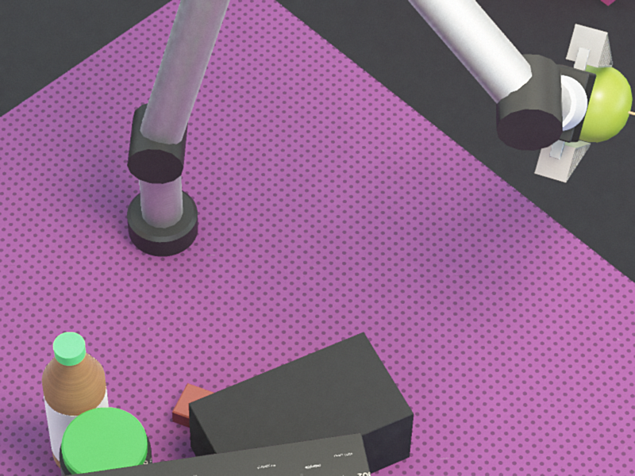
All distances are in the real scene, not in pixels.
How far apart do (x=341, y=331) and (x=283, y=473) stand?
1.136 feet

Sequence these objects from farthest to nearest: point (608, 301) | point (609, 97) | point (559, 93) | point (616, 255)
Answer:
1. point (616, 255)
2. point (608, 301)
3. point (609, 97)
4. point (559, 93)

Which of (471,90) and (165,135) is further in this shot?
(471,90)

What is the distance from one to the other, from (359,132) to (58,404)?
560mm

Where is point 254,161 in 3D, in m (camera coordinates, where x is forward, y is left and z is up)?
(2.522, 0.071, 0.087)

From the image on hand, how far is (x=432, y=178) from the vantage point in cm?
251.3

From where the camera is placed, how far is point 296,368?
2.256m

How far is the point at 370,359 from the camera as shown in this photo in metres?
2.264

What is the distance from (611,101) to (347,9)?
159.5cm

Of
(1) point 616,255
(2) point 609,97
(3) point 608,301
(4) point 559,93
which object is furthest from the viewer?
(1) point 616,255

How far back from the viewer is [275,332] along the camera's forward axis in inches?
93.90

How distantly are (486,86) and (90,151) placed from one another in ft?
2.240

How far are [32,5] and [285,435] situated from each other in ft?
5.692

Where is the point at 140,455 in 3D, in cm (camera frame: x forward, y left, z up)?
(213.9, 17.0, -20.9)

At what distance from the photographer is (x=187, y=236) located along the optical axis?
7.962ft

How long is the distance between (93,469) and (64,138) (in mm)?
532

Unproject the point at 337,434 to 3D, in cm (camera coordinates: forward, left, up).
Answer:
(221.1, -2.0, -19.5)

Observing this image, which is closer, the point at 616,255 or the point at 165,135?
the point at 165,135

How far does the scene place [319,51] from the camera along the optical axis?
8.599ft

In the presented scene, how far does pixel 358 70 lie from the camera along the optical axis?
8.548 ft

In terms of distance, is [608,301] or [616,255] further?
[616,255]

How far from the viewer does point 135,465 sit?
2.134m

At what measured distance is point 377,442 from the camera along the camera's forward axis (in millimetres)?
2237
